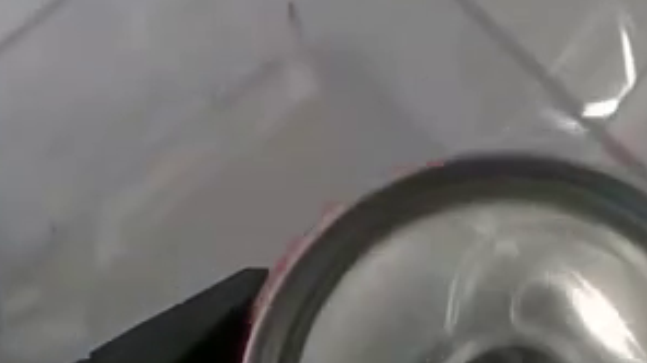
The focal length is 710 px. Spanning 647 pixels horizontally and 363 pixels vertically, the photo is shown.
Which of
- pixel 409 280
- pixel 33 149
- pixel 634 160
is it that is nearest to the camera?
pixel 409 280

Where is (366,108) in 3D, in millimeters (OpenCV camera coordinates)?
(15, -25, 244)

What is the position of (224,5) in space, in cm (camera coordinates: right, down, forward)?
(-3.4, -6.2, 25.7)

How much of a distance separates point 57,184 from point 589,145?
18.0cm

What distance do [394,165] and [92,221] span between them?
102 mm

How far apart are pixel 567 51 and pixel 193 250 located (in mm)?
144

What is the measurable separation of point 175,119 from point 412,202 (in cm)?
17.6

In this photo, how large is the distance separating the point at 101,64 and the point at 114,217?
0.054 m

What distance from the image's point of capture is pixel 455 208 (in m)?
0.088

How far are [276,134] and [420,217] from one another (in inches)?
6.36

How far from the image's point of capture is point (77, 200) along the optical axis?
0.824 feet

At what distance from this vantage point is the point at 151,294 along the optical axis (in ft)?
0.795

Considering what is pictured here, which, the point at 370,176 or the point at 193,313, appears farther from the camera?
the point at 370,176

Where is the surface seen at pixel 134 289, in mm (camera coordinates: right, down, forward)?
(-61, 35, 243)

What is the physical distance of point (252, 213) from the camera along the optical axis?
0.243 meters

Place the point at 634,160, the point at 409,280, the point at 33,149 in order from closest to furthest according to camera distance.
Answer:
the point at 409,280 < the point at 634,160 < the point at 33,149

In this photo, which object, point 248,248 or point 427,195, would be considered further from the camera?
point 248,248

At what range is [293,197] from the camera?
24.2 centimetres

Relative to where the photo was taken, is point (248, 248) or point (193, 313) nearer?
point (193, 313)

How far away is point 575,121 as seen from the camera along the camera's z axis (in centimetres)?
23.4

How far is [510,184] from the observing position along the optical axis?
0.088 meters

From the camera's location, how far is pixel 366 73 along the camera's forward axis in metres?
0.246

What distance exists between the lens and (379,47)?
0.247 m
